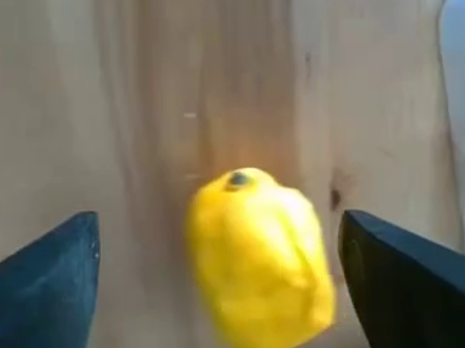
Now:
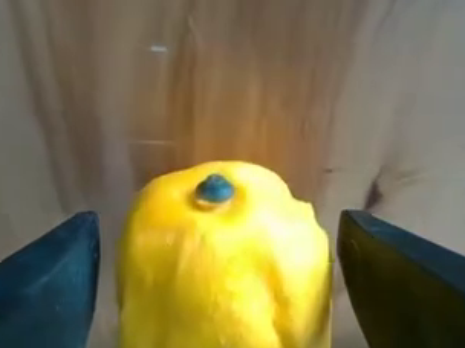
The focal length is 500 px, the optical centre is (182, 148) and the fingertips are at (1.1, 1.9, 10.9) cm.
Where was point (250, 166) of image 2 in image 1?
[254, 169]
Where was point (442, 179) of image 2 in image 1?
[373, 178]
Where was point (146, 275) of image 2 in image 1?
[208, 235]
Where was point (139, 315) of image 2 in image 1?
[212, 266]
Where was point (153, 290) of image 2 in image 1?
[216, 243]
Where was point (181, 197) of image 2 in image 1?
[219, 187]
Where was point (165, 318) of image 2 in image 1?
[227, 257]
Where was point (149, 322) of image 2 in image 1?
[218, 263]
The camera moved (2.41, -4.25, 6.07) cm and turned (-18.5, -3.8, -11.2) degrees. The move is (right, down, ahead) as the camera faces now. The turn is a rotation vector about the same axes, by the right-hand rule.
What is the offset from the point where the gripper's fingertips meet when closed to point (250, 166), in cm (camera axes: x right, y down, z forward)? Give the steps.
Same point in image 1: (254, 169)
Lens distortion: small
With the camera's turn undone = (254, 169) rotated by (18.5, 3.8, 11.2) degrees = (302, 22)
Disparity in y = 22 − 166 = -144 px
Pixels from centre = 22 − 148 = -126 px
Depth = (focal length × move down − pixels from centre × move ahead) / disparity = (500 × (-4.25) − (-126) × 6.07) / (-144) = (-2125 − (-764.82)) / (-144) = -1360.18 / (-144) = 9.4 cm
Right of the camera = (x − centre x) × depth / focal length = (250 − 182) × 9.4 / 500 = 1.3 cm
Down from the camera = (y − centre y) × depth / focal length = (166 − 148) × 9.4 / 500 = 0.3 cm
Offset = (right, down, depth) − fingertips = (1.3, 0.3, 9.4) − (1.1, 1.9, 10.9) = (0.2, -1.6, -1.5) cm
Between the fingers? no
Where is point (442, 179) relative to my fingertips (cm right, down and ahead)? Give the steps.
Same point in image 1: (373, 178)
Lens distortion: small
With the camera's turn undone = (373, 178) rotated by (18.5, 3.8, 11.2) degrees = (423, 56)
Disparity in y = 56 − 179 = -123 px
Pixels from centre = 56 − 148 = -92 px
Depth = (focal length × move down − pixels from centre × move ahead) / disparity = (500 × (-4.25) − (-92) × 6.07) / (-123) = (-2125 − (-558.44)) / (-123) = -1566.56 / (-123) = 12.7 cm
Right of the camera = (x − centre x) × depth / focal length = (442 − 182) × 12.7 / 500 = 6.6 cm
Down from the camera = (y − centre y) × depth / focal length = (179 − 148) × 12.7 / 500 = 0.8 cm
Offset = (right, down, depth) − fingertips = (6.6, 0.8, 12.7) − (1.1, 1.9, 10.9) = (5.5, -1.1, 1.8) cm
Between the fingers? no
